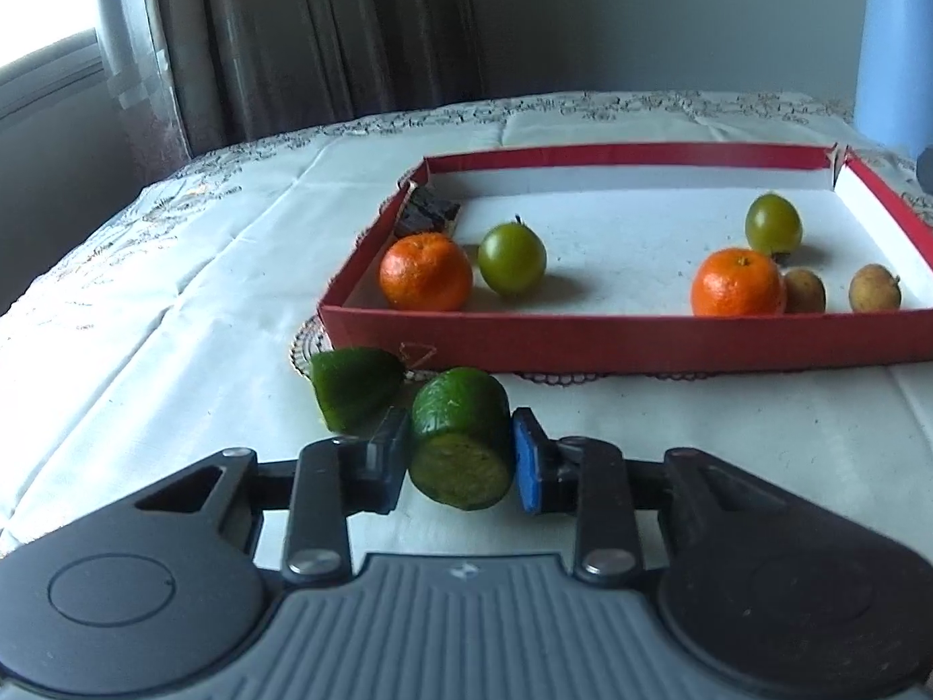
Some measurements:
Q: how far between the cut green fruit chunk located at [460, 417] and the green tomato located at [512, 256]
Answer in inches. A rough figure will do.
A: It comes to 5 in.
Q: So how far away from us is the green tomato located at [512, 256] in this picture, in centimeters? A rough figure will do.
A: The camera is 24 cm from the green tomato located at [512, 256].
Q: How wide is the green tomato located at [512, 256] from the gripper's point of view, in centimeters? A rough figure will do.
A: The green tomato located at [512, 256]: about 3 cm.
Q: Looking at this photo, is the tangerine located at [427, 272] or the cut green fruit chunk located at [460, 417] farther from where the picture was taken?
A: The tangerine is more distant.
